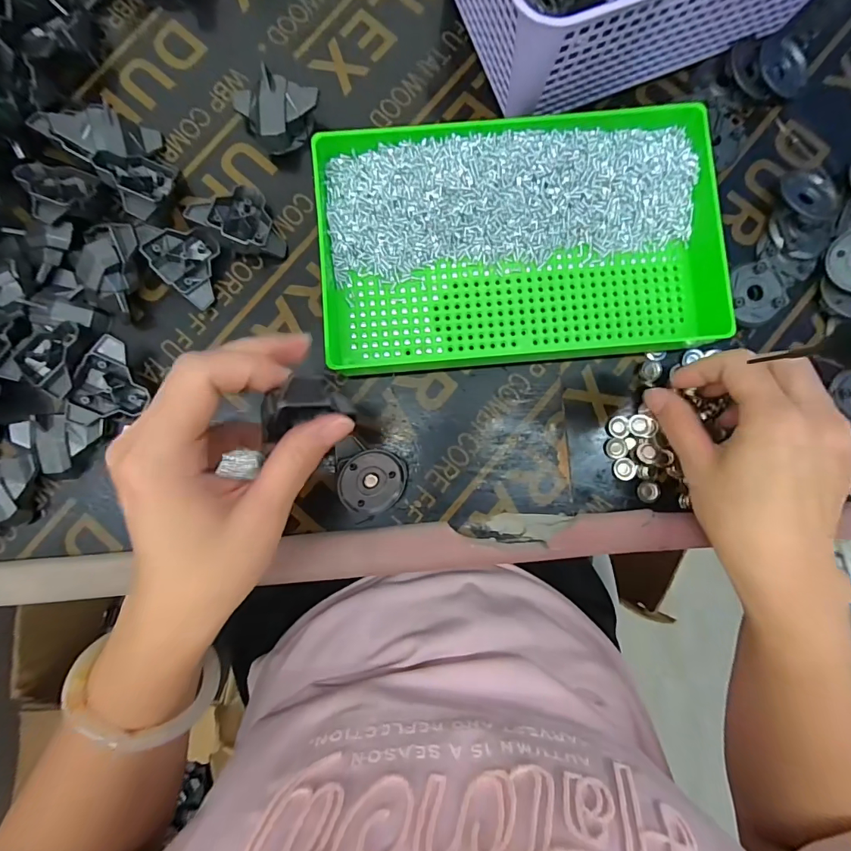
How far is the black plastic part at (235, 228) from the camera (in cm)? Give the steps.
Edges: (201, 201), (283, 260)
True size: about 6.7 cm
Size in pixels = sqrt((283 - 201)^2 + (260 - 201)^2) = 101 px
Focal length: about 420 px
Distance from the camera = focal length * true size / size in pixels = 420 * 6.7 / 101 = 27.9 cm
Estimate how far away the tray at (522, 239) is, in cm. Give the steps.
Edges: (319, 255), (722, 223)
True size: about 26.2 cm
Size in pixels = sqrt((722 - 319)^2 + (255 - 223)^2) = 404 px
Distance from the camera = focal length * true size / size in pixels = 420 * 26.2 / 404 = 27.2 cm
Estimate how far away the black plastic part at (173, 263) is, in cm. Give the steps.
Edges: (194, 231), (195, 307)
True size: about 5.1 cm
Size in pixels = sqrt((195 - 194)^2 + (307 - 231)^2) = 76 px
Distance from the camera = focal length * true size / size in pixels = 420 * 5.1 / 76 = 28.2 cm
